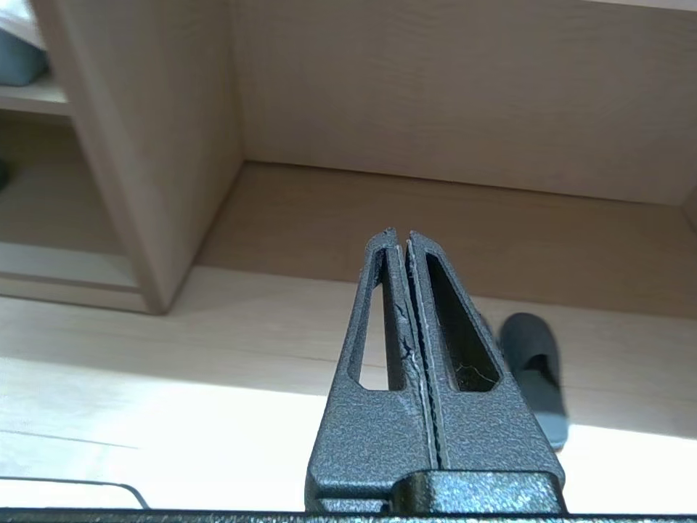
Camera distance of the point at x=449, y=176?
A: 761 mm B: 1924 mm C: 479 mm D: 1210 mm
D
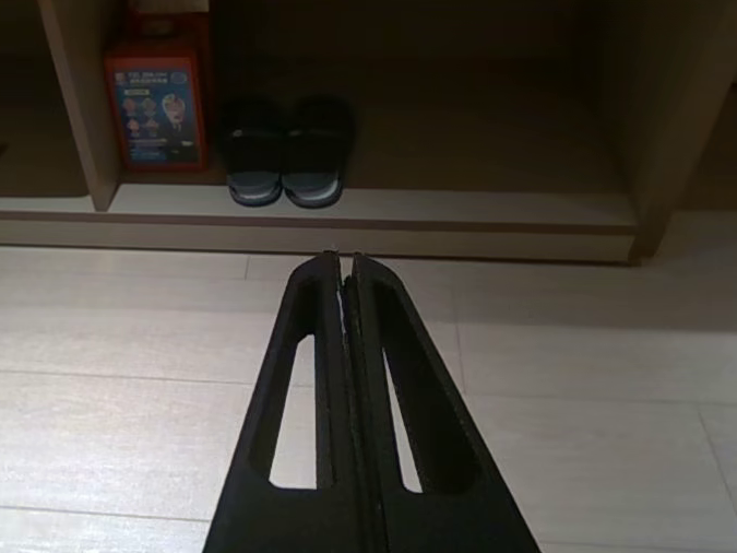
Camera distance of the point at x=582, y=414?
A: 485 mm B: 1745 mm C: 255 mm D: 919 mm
D
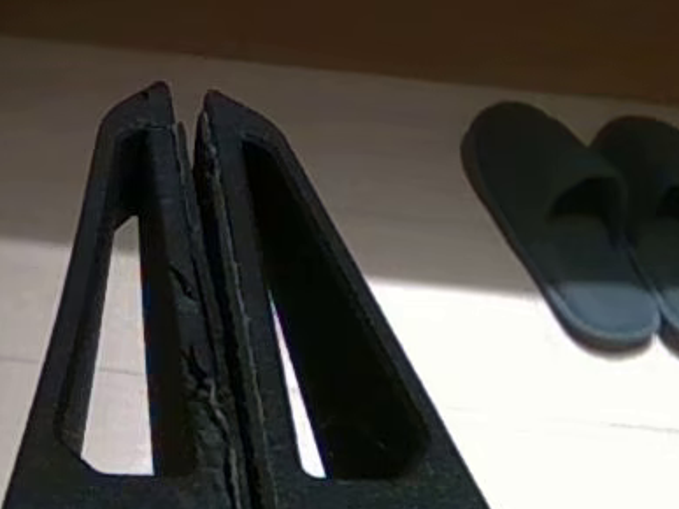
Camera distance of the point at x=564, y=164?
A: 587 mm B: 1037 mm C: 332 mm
B
